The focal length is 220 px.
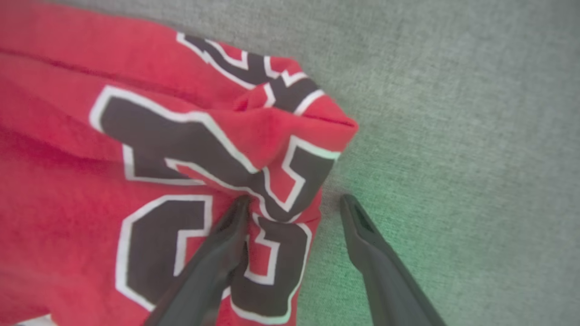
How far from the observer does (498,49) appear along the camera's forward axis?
87mm

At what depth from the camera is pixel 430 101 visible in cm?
9.2

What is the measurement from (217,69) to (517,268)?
0.166 metres

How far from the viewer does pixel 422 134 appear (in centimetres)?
9.5

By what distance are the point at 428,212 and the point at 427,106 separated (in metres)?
0.047

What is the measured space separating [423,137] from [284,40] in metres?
0.071

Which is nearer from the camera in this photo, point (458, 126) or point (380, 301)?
point (380, 301)

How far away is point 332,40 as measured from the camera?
8.9 centimetres

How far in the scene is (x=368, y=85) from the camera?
9.2 centimetres

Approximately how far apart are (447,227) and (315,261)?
0.064 metres

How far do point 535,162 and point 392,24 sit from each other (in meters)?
0.088

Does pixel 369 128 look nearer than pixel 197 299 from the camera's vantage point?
No

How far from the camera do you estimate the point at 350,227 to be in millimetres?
85

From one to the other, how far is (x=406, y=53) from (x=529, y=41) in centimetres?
5.3

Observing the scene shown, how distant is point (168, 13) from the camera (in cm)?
8.8

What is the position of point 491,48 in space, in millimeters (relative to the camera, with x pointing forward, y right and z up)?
(87, 82, 47)

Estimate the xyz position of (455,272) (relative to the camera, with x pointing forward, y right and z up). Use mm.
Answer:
(107, 81, -54)

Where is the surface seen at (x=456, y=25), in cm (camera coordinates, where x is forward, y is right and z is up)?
(8.6, 6.7, 5.5)

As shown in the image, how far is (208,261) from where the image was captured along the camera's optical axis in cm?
7.0

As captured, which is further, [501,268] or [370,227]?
[501,268]

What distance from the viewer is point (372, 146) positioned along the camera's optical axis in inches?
3.78
